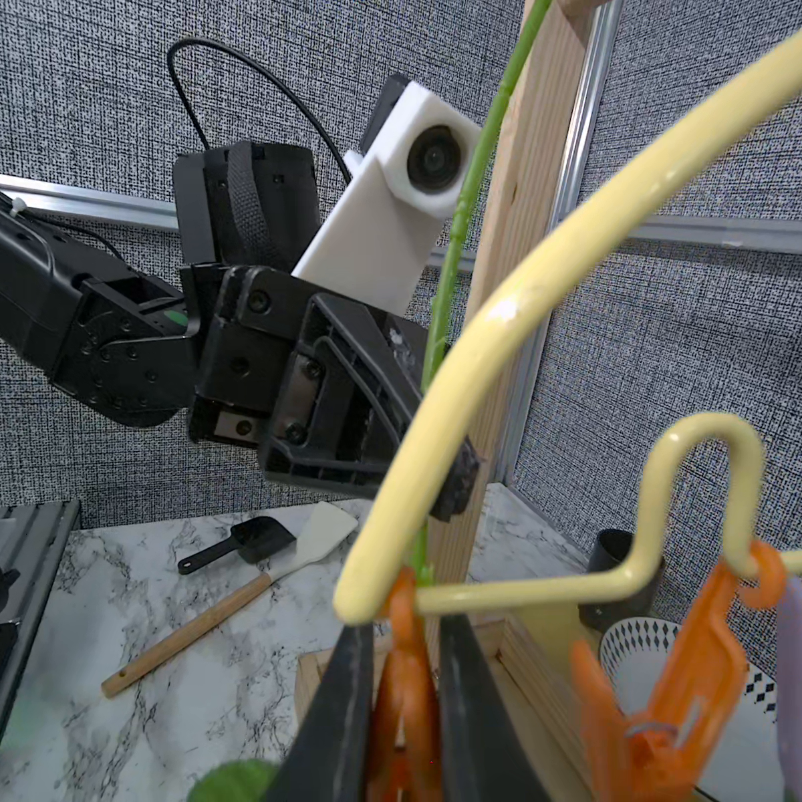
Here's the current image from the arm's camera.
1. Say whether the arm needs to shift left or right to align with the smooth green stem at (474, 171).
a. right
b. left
a.
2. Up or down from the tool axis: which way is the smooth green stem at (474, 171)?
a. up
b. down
a.
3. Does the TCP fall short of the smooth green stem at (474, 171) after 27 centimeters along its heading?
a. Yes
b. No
b.
